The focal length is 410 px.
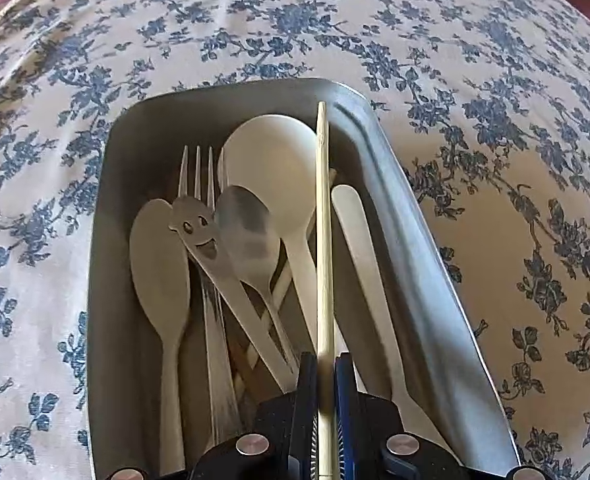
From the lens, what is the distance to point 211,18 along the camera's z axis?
1.144 feet

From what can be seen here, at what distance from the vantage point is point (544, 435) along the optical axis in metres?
0.145

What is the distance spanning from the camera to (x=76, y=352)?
0.533ft

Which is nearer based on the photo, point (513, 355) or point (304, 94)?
point (513, 355)

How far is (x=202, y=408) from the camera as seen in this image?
15.0 centimetres

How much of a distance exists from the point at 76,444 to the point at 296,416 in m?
0.115

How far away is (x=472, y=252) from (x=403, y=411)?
3.80 inches

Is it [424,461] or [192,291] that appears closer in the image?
[424,461]

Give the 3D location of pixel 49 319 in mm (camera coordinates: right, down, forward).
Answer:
(-122, 37, 171)

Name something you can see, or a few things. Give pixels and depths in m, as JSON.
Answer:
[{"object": "fork", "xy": [196, 172], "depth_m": 0.194}, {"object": "smiley-faced utensil", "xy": [196, 228], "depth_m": 0.172}, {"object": "pale chopstick", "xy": [323, 238], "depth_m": 0.151}, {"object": "grey metal tray", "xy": [394, 185], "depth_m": 0.164}]

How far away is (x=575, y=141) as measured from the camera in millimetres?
273

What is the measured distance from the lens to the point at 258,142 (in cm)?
20.1

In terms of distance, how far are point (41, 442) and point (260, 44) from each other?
0.311m

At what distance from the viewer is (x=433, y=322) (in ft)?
0.473

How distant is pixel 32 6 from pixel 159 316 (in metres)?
0.544

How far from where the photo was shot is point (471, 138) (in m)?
0.257

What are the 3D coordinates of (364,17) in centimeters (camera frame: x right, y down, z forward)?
(6.5, -22.5, 36.1)

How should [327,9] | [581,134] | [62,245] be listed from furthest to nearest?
[327,9], [581,134], [62,245]
